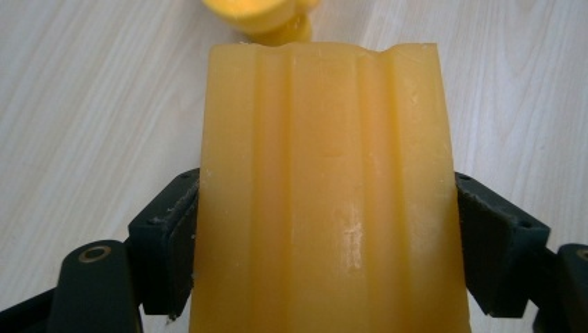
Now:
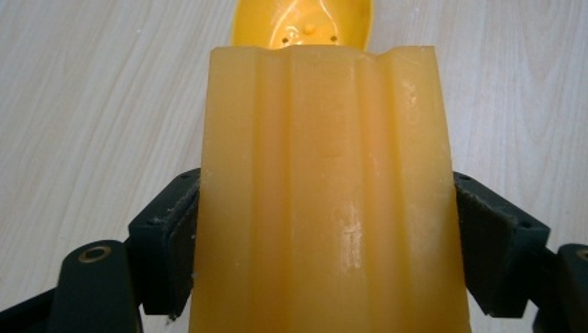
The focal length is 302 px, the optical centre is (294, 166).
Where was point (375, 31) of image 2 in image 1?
out of view
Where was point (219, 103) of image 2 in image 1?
moved
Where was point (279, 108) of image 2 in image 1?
moved
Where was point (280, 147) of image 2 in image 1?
moved
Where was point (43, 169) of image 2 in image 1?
out of view
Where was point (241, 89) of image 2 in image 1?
moved
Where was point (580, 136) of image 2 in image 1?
[562, 70]
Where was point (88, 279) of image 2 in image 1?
on the gripper
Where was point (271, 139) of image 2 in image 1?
moved
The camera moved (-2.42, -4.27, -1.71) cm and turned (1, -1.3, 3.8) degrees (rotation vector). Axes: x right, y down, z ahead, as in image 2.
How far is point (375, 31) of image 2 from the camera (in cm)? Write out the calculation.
In image 1: out of view, so can't triangulate
Depth ≈ 22.0 cm
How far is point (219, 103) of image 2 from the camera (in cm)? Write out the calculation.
In image 1: it moved, so can't triangulate
Depth ≈ 8.4 cm
